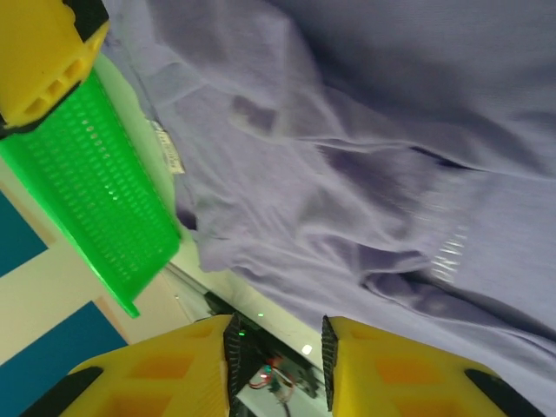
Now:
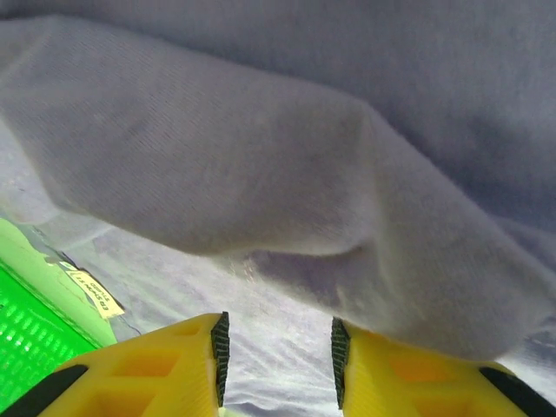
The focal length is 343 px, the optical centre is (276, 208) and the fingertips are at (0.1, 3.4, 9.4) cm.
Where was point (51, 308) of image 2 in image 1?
[140, 165]
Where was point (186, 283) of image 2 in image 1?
[222, 148]
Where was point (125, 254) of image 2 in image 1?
[192, 119]
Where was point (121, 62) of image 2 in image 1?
out of view
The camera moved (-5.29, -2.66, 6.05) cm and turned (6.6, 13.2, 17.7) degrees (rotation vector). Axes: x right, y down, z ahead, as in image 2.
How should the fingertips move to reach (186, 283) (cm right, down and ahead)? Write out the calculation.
Same point in image 1: (222, 148)
Lens distortion: small
Without the rotation = (222, 148) rotated by (-6.6, -13.2, -17.7) degrees = (128, 218)
Shift in y = 218 − 283 = -65 px
Pixels from centre = 218 − 208 = 10 px
Depth = (focal length × move down − pixels from centre × move ahead) / shift = (343 × (-2.66) − 10 × 6.05) / (-65) = (-912.38 − 60.5) / (-65) = -972.88 / (-65) = 15.0 cm
Right of the camera = (x − centre x) × depth / focal length = (186 − 276) × 15.0 / 343 = -3.9 cm
Down from the camera = (y − centre y) × depth / focal length = (283 − 208) × 15.0 / 343 = 3.3 cm
From the fingertips = (right, down, depth) − fingertips = (-3.9, 3.3, 15.0) − (0.1, 3.4, 9.4) = (-4.0, -0.1, 5.6) cm
If I closed now, would that point be between the fingertips? no
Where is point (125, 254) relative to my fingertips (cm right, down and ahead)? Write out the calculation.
Same point in image 1: (192, 119)
Lens distortion: small
Without the rotation = (192, 119) rotated by (-6.6, -13.2, -17.7) degrees = (86, 198)
Shift in y = 198 − 254 = -56 px
Pixels from centre = 198 − 208 = -10 px
Depth = (focal length × move down − pixels from centre × move ahead) / shift = (343 × (-2.66) − (-10) × 6.05) / (-56) = (-912.38 − (-60.5)) / (-56) = -851.88 / (-56) = 15.2 cm
Right of the camera = (x − centre x) × depth / focal length = (125 − 276) × 15.2 / 343 = -6.7 cm
Down from the camera = (y − centre y) × depth / focal length = (254 − 208) × 15.2 / 343 = 2.0 cm
From the fingertips = (right, down, depth) − fingertips = (-6.7, 2.0, 15.2) − (0.1, 3.4, 9.4) = (-6.8, -1.4, 5.8) cm
If I closed now, would that point be between the fingertips? no
